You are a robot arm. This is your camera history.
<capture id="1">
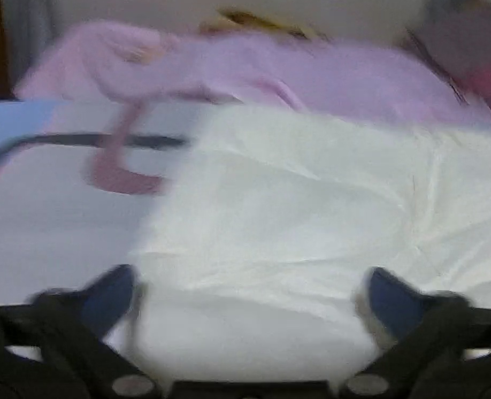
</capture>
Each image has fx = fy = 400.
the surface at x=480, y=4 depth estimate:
1.411 metres
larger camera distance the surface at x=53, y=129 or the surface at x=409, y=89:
The surface at x=409, y=89
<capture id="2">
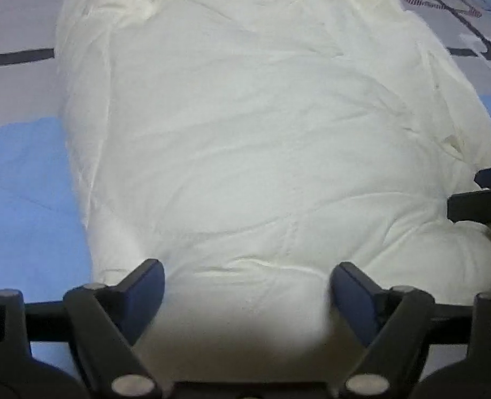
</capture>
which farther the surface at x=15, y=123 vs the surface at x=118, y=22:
The surface at x=15, y=123
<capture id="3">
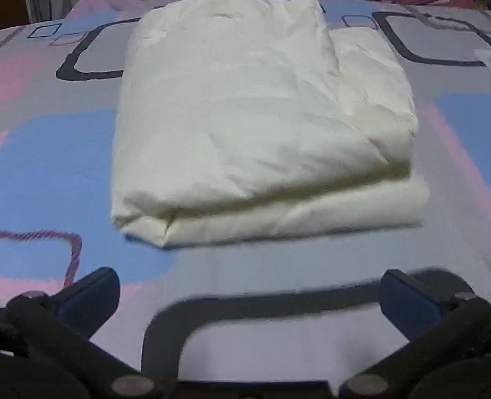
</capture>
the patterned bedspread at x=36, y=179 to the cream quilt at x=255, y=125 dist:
0.262 metres
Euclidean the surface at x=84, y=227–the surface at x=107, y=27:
0.536 metres
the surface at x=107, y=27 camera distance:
0.713 metres
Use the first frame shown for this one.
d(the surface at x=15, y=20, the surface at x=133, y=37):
0.900 metres
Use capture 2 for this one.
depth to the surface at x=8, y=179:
0.239 metres
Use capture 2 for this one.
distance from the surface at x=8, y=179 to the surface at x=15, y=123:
0.057 metres
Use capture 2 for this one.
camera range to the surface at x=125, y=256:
0.136 metres
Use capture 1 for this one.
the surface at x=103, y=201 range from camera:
0.282 metres
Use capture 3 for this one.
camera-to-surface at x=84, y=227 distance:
0.349 metres
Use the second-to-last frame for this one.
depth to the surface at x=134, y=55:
0.166 metres
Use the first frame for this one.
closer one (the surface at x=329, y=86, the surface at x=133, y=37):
The surface at x=329, y=86
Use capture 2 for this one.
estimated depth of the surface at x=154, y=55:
0.165 metres
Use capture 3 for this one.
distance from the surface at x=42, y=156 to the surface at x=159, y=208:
0.227 metres
